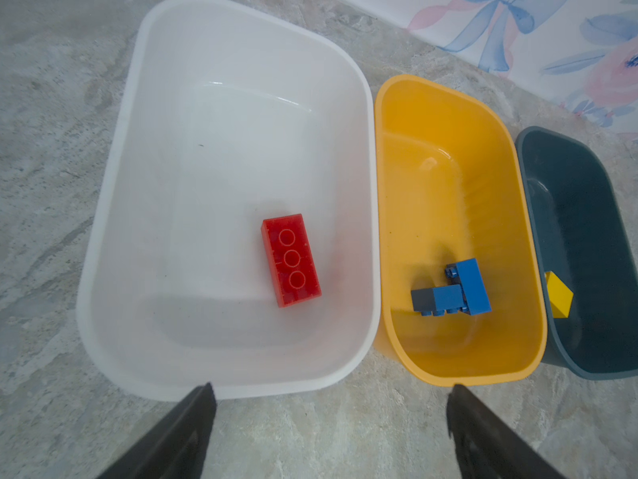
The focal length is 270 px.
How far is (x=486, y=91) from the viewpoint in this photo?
389 mm

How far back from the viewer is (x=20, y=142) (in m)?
0.20

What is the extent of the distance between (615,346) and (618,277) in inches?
2.87

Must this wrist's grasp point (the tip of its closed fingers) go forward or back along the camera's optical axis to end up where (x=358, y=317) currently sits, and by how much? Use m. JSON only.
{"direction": "forward", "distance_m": 0.093}

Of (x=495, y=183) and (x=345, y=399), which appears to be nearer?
(x=345, y=399)

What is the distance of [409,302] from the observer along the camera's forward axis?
0.842ft

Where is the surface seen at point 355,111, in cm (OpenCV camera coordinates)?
(3.2, -10.2, 23.0)

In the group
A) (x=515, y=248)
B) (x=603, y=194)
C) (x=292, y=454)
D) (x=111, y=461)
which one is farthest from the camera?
(x=603, y=194)

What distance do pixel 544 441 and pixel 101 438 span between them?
1.305ft

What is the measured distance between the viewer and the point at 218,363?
0.18m

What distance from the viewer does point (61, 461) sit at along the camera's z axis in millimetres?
161

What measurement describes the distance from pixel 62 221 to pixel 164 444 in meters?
0.20

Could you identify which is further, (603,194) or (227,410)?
(603,194)

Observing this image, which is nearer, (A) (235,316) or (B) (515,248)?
(A) (235,316)

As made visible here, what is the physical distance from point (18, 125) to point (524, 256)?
41.4cm

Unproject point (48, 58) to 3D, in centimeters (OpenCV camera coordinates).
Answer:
(-20.4, -12.8, 21.6)

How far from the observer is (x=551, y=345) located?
0.22m

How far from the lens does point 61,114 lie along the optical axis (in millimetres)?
209

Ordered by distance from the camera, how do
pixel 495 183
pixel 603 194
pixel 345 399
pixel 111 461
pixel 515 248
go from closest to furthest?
1. pixel 111 461
2. pixel 345 399
3. pixel 515 248
4. pixel 495 183
5. pixel 603 194

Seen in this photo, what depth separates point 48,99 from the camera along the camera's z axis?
0.684 feet

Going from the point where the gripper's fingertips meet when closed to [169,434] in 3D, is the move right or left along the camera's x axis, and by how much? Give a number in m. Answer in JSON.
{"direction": "left", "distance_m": 0.042}

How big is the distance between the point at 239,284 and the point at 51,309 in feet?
0.38

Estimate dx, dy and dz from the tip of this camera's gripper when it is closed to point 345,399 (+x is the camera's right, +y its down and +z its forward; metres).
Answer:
(0.019, 0.071, 0.126)

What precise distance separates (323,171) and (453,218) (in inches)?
6.34

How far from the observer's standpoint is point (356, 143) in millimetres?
227

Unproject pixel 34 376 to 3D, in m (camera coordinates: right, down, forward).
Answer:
(-0.172, 0.077, 0.168)

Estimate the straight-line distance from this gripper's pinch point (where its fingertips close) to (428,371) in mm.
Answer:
124
